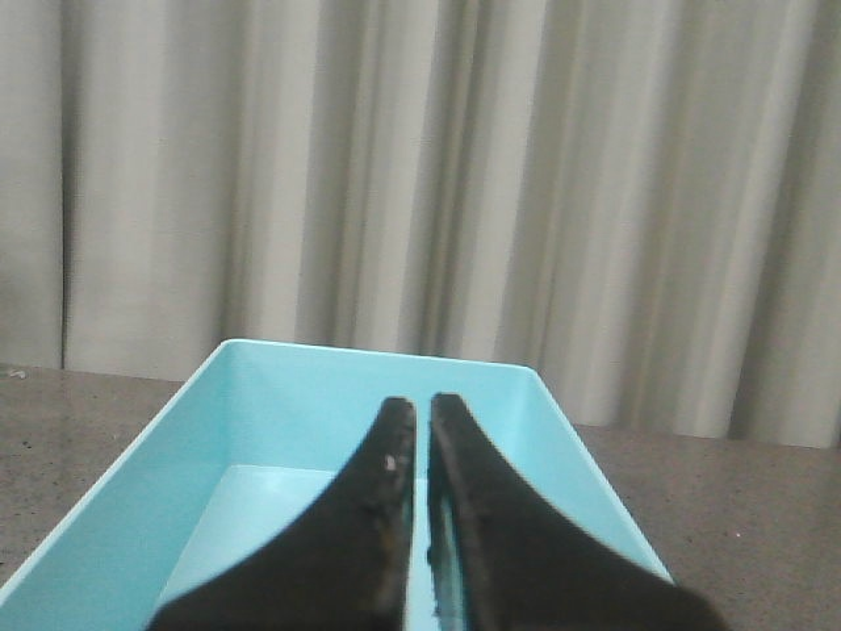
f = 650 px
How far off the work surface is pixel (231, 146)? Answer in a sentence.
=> Pixel (231, 146) is 9.5 in above the work surface.
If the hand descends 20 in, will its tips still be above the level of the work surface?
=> No.
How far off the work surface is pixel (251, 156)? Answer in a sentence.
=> Measured up from the work surface, pixel (251, 156) is at 9.2 in.
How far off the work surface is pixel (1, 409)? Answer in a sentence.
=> Measured up from the work surface, pixel (1, 409) is at 0.0 in.
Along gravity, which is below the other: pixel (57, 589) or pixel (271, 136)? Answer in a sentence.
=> The one that's lower is pixel (57, 589).
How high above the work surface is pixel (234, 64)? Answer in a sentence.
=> Measured up from the work surface, pixel (234, 64) is at 12.6 in.
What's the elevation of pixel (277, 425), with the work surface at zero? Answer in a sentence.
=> Measured up from the work surface, pixel (277, 425) is at 1.6 in.
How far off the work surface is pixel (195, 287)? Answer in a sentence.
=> Measured up from the work surface, pixel (195, 287) is at 3.9 in.
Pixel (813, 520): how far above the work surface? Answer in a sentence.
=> Measured up from the work surface, pixel (813, 520) is at 0.0 in.
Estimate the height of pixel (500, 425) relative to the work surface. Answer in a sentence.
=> Pixel (500, 425) is 2.4 in above the work surface.
